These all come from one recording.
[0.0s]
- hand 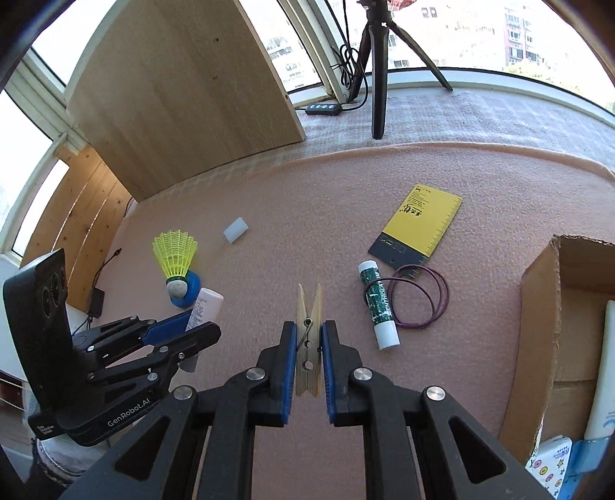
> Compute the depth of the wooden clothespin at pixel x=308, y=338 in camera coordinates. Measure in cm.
Estimated at 11.5 cm.
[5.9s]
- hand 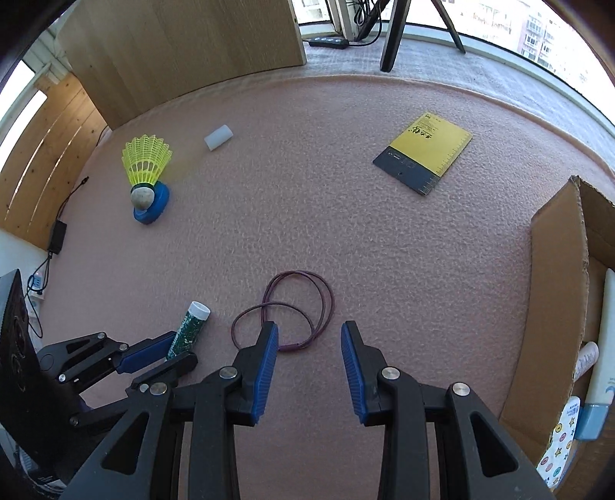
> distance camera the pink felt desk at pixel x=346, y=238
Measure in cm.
15.7 cm or so.
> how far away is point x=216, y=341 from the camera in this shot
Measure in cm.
Point x=216, y=341 sits about 15.8 cm away.
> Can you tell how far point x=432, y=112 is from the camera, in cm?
Roughly 17.1 cm from the viewpoint.
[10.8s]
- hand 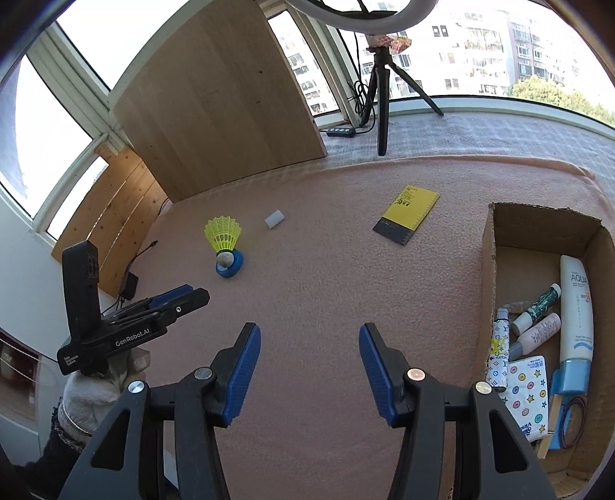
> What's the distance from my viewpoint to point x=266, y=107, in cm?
37.0 cm, roughly.
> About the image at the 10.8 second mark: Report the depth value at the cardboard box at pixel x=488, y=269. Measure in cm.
The depth is 16.8 cm.
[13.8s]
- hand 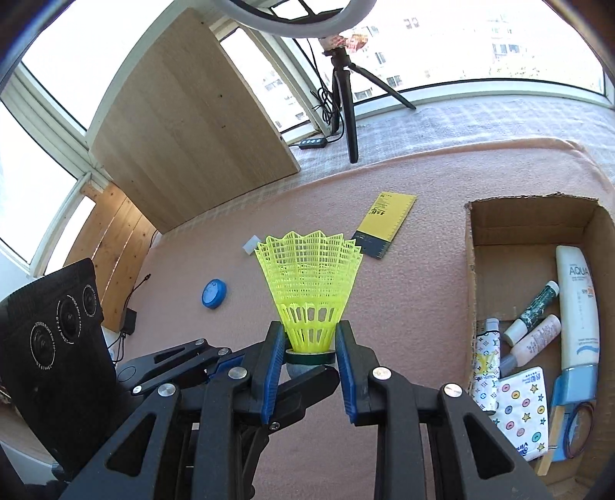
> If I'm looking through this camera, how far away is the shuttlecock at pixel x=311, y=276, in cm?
Depth: 12.4 cm.
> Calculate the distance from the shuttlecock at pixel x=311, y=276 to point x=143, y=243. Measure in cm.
Looks like 82.9 cm.
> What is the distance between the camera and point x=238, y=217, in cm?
It's 46.0 cm away.
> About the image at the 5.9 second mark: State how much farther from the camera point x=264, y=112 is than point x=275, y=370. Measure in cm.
The gap is 7.6 cm.
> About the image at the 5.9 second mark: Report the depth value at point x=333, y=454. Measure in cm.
Estimated at 11.8 cm.
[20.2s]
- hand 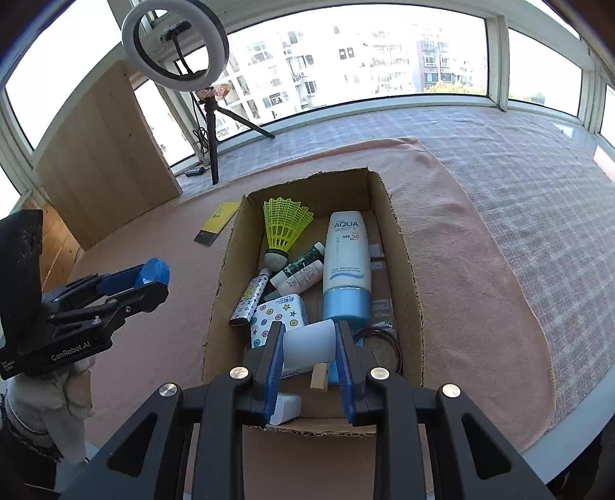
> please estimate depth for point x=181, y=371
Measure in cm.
It's roughly 24.7 cm from the lens.
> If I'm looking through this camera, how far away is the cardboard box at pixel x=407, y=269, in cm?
I'd estimate 17.9 cm.
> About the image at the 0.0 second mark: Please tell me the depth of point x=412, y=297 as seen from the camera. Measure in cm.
Around 17.3 cm.
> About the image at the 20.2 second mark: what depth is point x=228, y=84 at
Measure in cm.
Point x=228, y=84 sits about 37.4 cm away.
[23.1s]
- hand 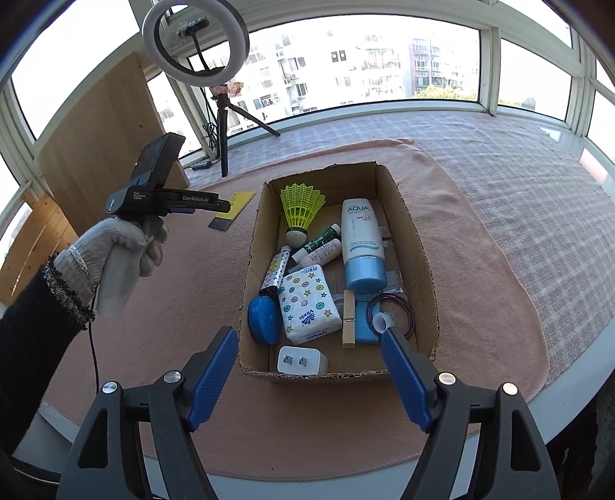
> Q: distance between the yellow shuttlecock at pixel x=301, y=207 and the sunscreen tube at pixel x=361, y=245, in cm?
About 9.8 cm, straight-line.
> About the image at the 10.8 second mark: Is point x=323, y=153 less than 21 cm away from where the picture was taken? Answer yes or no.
no
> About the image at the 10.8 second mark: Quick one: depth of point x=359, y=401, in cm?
Depth: 20.0 cm.
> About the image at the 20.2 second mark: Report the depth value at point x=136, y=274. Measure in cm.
The camera is 18.2 cm from point x=136, y=274.
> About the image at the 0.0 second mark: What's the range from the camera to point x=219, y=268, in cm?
Maybe 27.5 cm.
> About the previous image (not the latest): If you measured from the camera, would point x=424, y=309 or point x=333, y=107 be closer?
Point x=424, y=309 is nearer.
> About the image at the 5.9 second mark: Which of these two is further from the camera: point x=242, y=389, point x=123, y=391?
Point x=123, y=391.
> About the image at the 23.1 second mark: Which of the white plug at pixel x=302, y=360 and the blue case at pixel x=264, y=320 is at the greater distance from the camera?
I think the blue case.
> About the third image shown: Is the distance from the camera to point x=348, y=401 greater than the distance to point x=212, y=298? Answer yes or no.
no
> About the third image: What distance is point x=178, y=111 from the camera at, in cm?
40.7 cm, roughly.
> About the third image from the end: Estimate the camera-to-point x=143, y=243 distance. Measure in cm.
I'd say 69.8 cm.
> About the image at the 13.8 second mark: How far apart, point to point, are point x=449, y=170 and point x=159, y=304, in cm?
roughly 62.5 cm
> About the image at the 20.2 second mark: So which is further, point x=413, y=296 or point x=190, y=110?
point x=190, y=110
